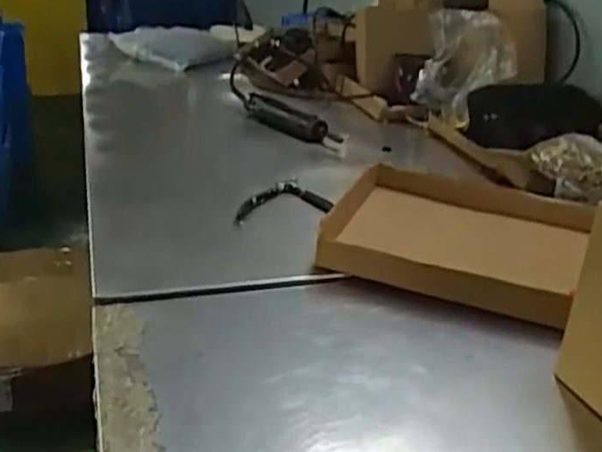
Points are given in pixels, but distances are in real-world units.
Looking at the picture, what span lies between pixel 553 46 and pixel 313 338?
0.815 metres

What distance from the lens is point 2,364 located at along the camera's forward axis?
156.4 centimetres

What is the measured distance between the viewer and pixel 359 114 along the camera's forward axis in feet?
4.091

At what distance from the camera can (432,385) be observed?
21.19 inches

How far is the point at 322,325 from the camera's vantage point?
59.9cm

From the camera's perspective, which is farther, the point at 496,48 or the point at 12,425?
the point at 12,425

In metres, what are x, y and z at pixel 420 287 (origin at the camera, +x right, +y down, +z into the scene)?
(0.114, 0.058, 0.653)

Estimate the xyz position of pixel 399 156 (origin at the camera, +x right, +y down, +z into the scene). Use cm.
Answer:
(15.2, -10.8, 106.8)

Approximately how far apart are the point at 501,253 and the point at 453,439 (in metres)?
0.401

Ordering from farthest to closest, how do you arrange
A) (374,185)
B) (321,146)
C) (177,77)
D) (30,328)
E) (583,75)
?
(30,328) > (177,77) > (583,75) > (321,146) > (374,185)

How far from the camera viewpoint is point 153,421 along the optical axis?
0.476 metres

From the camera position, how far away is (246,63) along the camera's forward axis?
148.1 centimetres

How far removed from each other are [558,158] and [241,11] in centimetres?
146.7

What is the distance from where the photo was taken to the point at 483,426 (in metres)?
0.488

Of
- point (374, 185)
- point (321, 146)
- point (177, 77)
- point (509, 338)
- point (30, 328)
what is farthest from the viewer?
point (30, 328)

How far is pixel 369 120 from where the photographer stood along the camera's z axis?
121.9 centimetres

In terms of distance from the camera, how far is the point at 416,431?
1.567ft

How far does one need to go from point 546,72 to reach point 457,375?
795 millimetres

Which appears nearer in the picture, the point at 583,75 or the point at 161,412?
the point at 161,412

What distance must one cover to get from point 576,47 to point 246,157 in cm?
60.9

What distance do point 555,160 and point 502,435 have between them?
0.497 metres

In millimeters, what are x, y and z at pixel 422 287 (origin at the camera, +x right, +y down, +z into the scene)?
(115, 58, 652)

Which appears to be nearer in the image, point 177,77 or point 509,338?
point 509,338
